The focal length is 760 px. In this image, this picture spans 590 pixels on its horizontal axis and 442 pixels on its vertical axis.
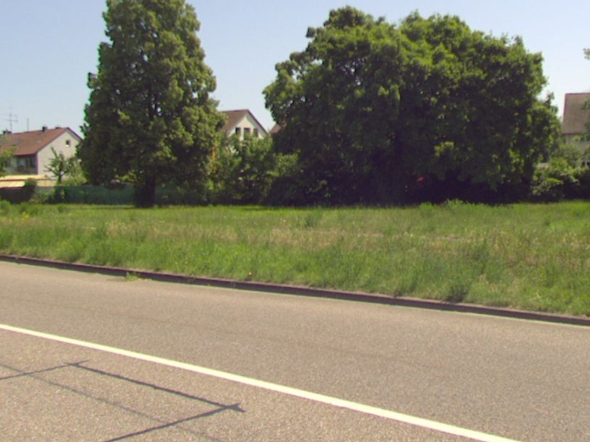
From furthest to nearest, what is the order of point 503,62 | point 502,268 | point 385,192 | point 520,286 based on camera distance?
point 385,192 → point 503,62 → point 502,268 → point 520,286

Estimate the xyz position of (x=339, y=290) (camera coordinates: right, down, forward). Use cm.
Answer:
(62, 92, 1042)

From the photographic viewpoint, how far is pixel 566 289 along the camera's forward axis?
9425 mm

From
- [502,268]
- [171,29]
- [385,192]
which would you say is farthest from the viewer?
[171,29]

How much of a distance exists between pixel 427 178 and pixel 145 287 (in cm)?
3254

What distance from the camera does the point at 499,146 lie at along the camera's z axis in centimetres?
3625

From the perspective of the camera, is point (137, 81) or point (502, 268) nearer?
point (502, 268)

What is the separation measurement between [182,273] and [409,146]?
960 inches

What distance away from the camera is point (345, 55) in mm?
36713

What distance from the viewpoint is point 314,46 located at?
4560 centimetres

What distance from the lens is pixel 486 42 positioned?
37.6 meters

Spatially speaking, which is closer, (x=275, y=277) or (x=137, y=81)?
(x=275, y=277)

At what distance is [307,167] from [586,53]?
21642mm

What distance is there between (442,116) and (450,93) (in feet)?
4.03

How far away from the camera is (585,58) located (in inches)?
1293

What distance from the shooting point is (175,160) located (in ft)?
161

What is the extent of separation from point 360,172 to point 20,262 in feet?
104

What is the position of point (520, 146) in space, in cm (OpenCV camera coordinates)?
(1134, -362, 3730)

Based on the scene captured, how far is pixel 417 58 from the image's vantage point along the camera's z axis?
3594 cm

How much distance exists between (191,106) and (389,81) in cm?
2048

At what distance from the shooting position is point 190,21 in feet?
165

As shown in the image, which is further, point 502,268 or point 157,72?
point 157,72

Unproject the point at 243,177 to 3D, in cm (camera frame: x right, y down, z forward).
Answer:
(-353, -300, 5329)
